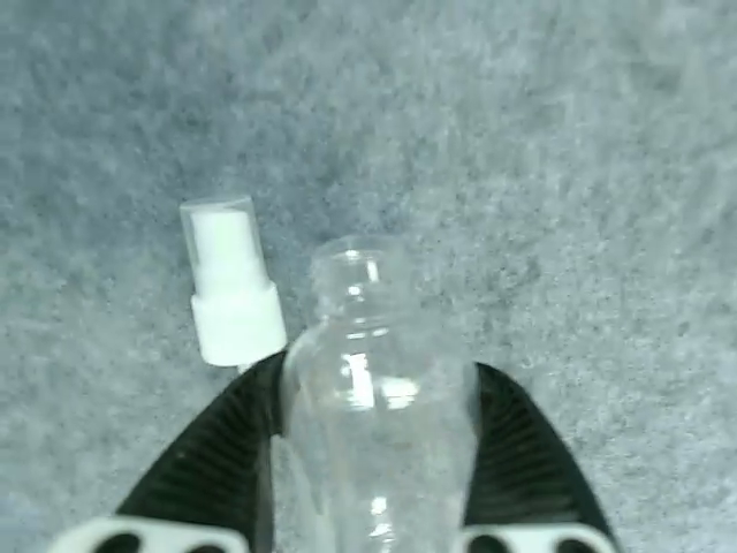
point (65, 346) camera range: 0.16 meters
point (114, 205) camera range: 0.14 meters
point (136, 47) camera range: 0.13 meters
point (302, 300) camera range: 0.15 meters
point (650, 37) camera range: 0.12 meters
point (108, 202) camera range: 0.14 meters
